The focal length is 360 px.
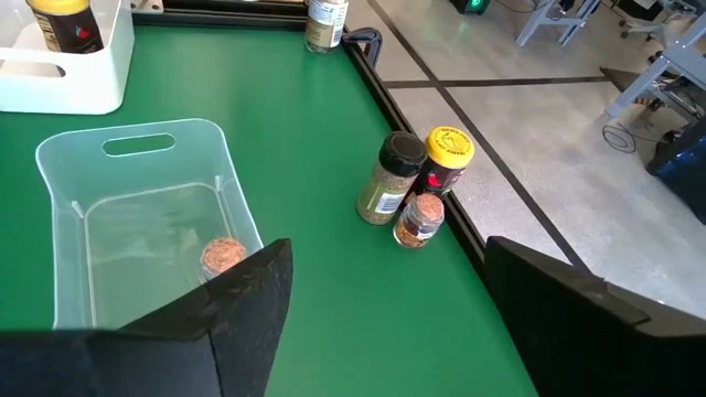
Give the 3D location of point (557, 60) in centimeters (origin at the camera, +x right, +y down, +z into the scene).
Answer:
(183.4, -122.2, 314.8)

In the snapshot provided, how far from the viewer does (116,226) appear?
0.335 m

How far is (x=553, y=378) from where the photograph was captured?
0.076 m

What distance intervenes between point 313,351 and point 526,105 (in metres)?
2.652

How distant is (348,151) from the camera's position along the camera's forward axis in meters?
0.479

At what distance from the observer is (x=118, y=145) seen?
0.357m

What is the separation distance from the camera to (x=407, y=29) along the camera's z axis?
278.7 centimetres

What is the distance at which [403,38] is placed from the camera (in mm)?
2655

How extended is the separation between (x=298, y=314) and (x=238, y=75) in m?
0.363

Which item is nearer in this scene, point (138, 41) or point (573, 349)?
point (573, 349)

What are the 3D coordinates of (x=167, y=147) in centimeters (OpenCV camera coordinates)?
(-19.5, -5.3, 37.6)

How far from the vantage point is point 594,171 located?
7.205ft

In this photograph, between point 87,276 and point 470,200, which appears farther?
point 470,200

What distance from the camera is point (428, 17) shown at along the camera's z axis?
3032mm

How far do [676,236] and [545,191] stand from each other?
82.1 centimetres

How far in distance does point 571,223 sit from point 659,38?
3.370 m

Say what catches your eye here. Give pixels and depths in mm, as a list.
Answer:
- pinkish-lidded jar [222, 256]: 280 mm

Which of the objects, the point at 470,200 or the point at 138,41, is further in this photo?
the point at 470,200
